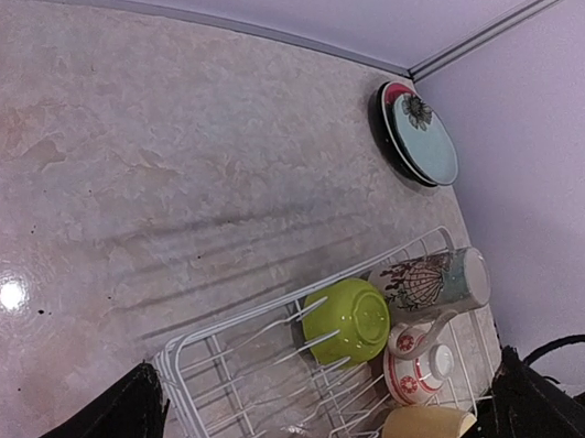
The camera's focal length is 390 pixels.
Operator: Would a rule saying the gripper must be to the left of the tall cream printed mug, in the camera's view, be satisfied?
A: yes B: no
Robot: A: yes
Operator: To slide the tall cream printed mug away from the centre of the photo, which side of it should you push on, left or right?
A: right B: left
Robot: B: left
